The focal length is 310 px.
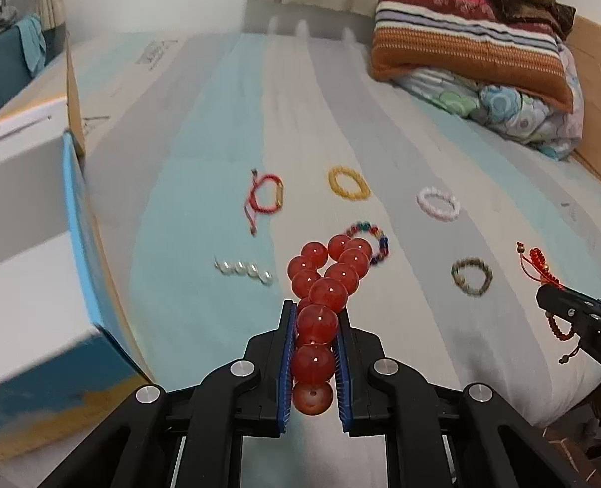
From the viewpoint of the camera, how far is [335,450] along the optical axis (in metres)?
0.195

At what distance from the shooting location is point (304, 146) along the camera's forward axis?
47.0cm

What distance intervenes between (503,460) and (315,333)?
70mm

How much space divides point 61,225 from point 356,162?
0.420 m

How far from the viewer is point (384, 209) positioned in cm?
38.4

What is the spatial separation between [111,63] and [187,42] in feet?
0.928

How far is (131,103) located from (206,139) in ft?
0.894

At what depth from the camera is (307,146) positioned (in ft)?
1.555

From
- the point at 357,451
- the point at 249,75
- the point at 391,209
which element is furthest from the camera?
the point at 249,75

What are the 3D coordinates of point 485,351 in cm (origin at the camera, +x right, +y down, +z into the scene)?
(19.0, 11.3, 26.2)

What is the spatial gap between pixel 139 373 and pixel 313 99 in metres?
0.646

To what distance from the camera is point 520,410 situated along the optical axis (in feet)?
0.726

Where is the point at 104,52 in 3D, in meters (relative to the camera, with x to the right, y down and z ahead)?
(-0.683, -0.650, 0.734)

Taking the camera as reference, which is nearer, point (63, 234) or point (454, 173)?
point (63, 234)

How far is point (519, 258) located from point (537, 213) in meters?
0.181

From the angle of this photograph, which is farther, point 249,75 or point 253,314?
point 249,75

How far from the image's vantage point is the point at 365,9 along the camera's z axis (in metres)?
0.897

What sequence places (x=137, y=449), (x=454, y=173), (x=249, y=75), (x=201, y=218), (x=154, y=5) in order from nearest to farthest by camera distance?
(x=137, y=449)
(x=201, y=218)
(x=454, y=173)
(x=249, y=75)
(x=154, y=5)

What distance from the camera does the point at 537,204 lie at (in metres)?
0.478

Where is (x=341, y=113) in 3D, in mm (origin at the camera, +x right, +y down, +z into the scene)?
(85, -278, 606)

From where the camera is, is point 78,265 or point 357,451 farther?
point 357,451

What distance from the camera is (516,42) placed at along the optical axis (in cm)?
58.0

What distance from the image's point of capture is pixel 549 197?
0.512 m
